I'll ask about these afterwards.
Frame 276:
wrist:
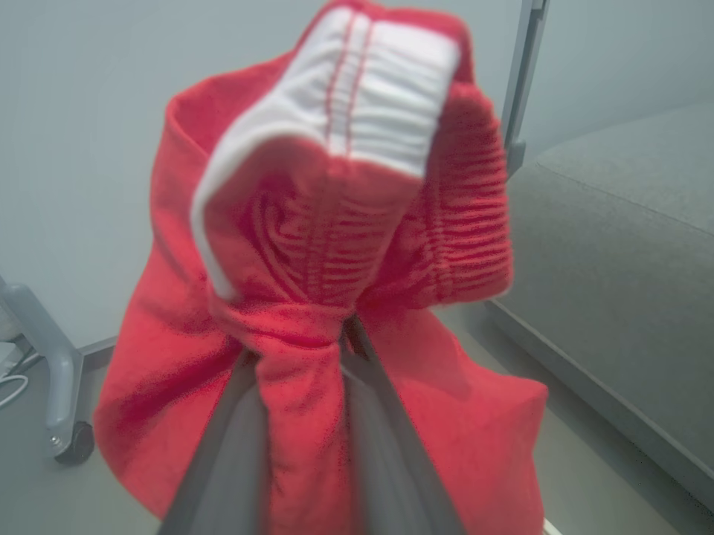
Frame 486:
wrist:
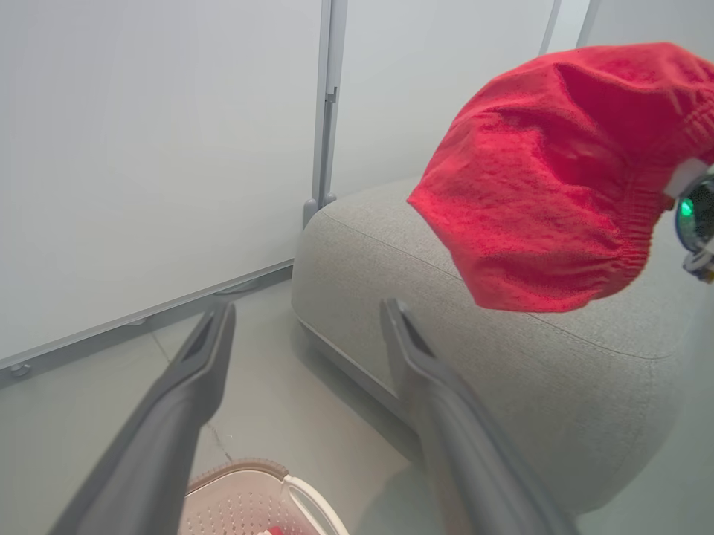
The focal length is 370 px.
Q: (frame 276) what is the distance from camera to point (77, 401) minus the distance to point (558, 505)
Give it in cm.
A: 10.6
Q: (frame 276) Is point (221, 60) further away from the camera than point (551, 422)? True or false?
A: False
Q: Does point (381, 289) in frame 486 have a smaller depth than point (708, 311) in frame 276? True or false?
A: False
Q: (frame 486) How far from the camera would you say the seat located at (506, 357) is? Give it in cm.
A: 42.8
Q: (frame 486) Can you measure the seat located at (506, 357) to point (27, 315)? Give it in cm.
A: 75.2
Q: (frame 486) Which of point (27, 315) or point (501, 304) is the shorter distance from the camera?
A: point (501, 304)
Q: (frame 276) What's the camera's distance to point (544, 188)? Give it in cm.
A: 50.0
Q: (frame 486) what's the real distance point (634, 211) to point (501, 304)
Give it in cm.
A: 7.3
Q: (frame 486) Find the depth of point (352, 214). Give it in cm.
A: 60.7
